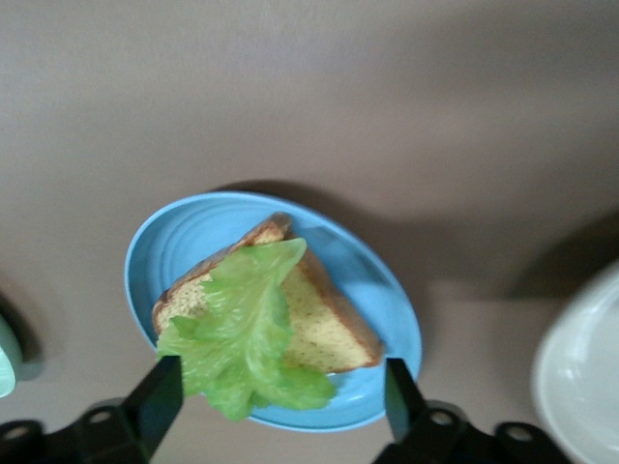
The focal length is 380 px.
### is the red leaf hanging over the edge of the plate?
The leaf hanging over the plate's edge is green, not red.

### Pixel <166, 258> — depth?
243 millimeters

### Work out which of the blue plate seen at <208, 230> and pixel <109, 273> is closer to the camera.
the blue plate seen at <208, 230>

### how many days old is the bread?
Can't tell the bread's age from a photo.

### What depth would a depth sensor at the camera report for pixel <222, 42>?
177 millimeters

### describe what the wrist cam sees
A blue plate holding bread with a green lettuce leaf on top sits on a plain greyish-beige surface. Part of a white round dish shows at the right edge and a pale green object is cut off at the left. Two black gripper fingers come in from the bottom, and the image is a bit blurry.

### checking depth order, pixel <505, 28> or pixel <238, 151> nearer the camera?
pixel <505, 28>

